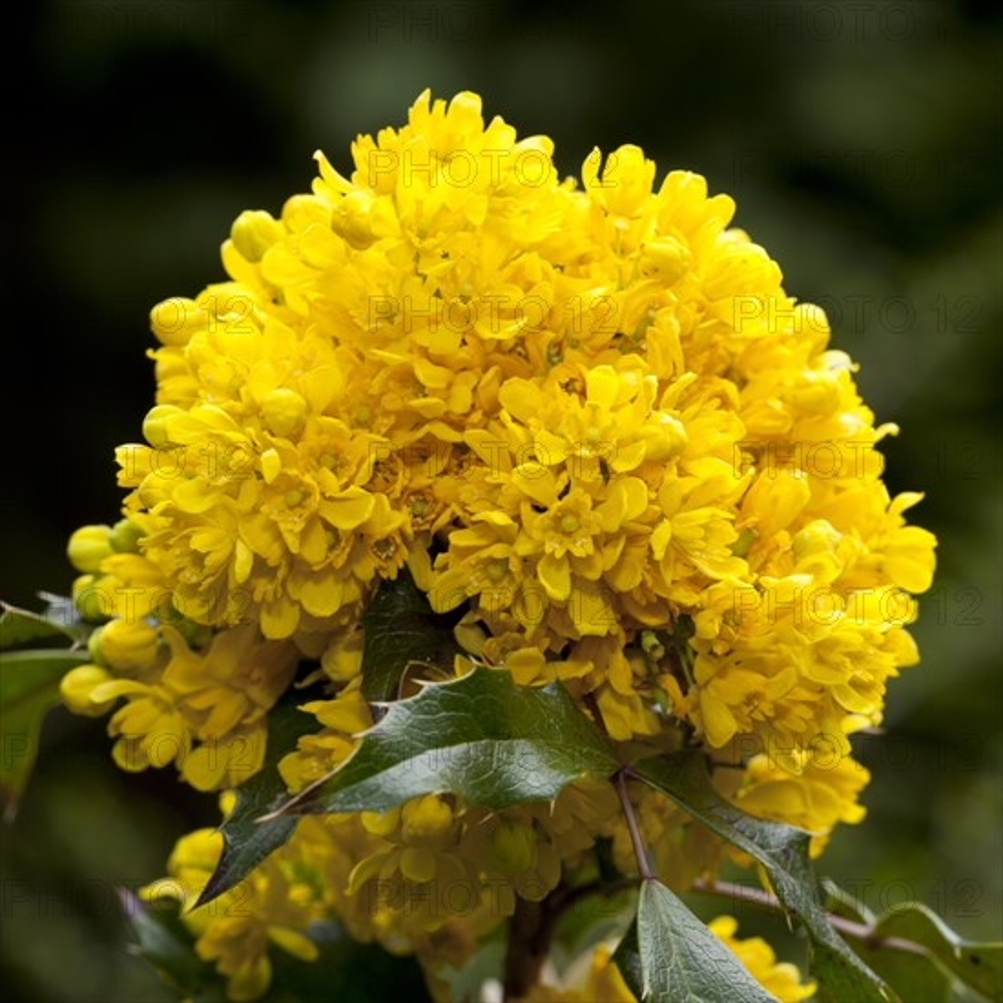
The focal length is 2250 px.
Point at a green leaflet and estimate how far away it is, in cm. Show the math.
Location: (469, 746)
Endpoints: (287, 805), (593, 728)
Apparent size = √((593 - 287)² + (805 - 728)²) = 316 px
Actual size ≈ 2.6 cm
Depth = focal length · actual size / apparent size = 2250 · 2.6 / 316 = 18.5 cm
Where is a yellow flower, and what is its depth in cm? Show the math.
Location: (515, 509)
Endpoints: (70, 553), (916, 495)
Apparent size = √((916 - 70)² + (553 - 495)²) = 848 px
Actual size ≈ 7.5 cm
Depth = focal length · actual size / apparent size = 2250 · 7.5 / 848 = 19.9 cm
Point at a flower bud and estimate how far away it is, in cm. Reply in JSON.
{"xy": [128, 644], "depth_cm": 21.0}
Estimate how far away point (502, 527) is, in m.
0.193
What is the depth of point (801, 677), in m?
0.196
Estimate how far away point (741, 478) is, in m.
0.197
